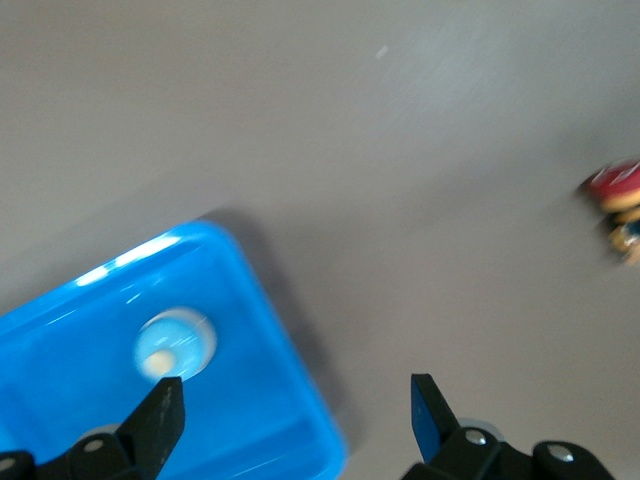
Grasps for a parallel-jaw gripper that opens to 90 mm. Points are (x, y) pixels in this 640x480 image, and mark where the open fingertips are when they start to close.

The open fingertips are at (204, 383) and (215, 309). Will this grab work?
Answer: No

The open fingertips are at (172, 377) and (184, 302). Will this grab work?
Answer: Yes

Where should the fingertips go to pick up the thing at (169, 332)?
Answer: [[143, 308], [215, 371]]

